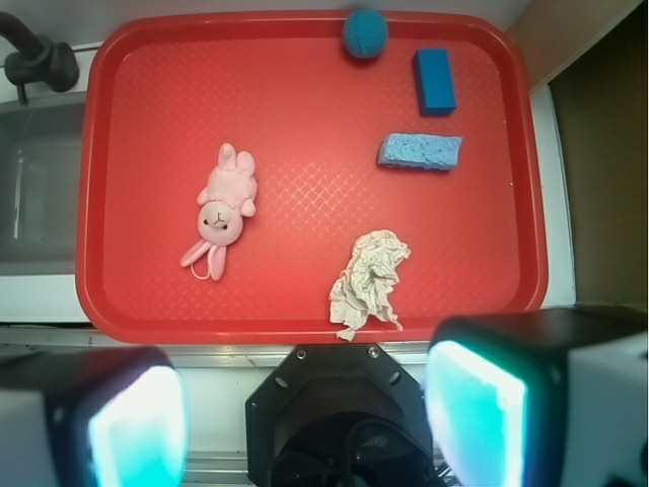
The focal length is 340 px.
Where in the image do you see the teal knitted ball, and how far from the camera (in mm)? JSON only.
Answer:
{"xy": [364, 33], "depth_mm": 283}

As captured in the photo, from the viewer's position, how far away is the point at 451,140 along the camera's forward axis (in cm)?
28.4

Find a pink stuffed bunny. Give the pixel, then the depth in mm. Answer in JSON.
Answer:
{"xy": [225, 203], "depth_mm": 279}

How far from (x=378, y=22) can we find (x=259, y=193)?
0.18m

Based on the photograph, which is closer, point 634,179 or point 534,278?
point 634,179

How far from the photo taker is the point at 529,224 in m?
0.29

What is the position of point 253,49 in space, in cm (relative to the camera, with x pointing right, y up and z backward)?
(-5.3, 19.0, -31.2)

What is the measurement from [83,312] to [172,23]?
11.06 inches

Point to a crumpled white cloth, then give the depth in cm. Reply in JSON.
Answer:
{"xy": [370, 279], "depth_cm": 26.8}

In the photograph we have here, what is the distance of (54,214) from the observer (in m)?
0.30

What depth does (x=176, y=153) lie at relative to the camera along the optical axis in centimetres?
30.2

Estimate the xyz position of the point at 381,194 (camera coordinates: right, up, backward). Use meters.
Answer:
(0.066, 0.049, -0.301)

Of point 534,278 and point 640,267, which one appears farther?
point 534,278

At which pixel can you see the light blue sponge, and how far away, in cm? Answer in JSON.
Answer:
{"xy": [421, 151], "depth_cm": 28.4}

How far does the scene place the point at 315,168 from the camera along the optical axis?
0.992 ft

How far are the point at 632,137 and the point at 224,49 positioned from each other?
35.8cm

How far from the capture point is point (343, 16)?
302 mm

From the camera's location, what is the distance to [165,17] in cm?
30.2

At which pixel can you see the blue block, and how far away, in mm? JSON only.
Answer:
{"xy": [435, 82], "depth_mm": 296}

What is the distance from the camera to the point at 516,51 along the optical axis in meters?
0.30

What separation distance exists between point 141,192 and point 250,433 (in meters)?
0.23

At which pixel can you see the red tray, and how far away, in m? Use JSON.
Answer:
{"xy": [102, 294], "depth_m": 0.288}
